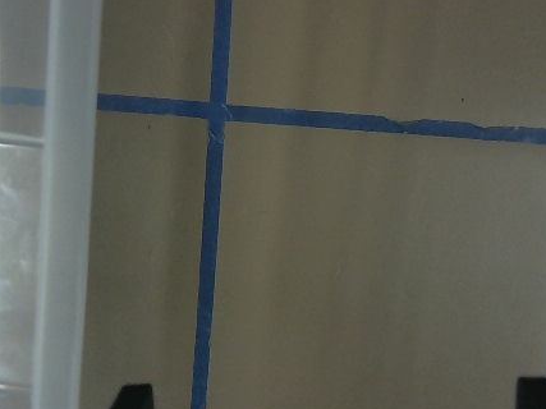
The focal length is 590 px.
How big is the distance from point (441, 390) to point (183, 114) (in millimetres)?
248

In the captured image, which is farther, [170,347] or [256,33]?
[170,347]

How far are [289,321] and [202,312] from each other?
2.20 inches

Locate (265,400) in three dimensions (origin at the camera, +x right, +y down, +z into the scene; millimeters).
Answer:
(-5, 129, 397)

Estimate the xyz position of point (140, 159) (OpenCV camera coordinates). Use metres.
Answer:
(-0.080, -0.027, 0.359)

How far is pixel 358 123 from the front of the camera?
35.6 centimetres

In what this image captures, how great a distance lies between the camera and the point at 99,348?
0.385m

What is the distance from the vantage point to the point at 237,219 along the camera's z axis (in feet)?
1.208

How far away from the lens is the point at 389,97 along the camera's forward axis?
35.4 cm

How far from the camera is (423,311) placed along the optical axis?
0.385 meters

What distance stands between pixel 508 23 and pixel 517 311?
0.601 feet

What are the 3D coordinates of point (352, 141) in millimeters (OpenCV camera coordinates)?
(48, -39, 359)

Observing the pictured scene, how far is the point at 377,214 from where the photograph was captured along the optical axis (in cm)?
37.0

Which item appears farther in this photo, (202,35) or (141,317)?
(141,317)

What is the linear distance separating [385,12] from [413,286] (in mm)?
172

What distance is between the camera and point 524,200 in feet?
1.214

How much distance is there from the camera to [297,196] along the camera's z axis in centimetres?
36.6

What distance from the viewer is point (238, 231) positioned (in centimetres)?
37.0

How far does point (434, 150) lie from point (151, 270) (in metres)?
0.190

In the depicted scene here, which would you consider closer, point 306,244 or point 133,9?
point 133,9

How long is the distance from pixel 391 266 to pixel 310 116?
10.9cm
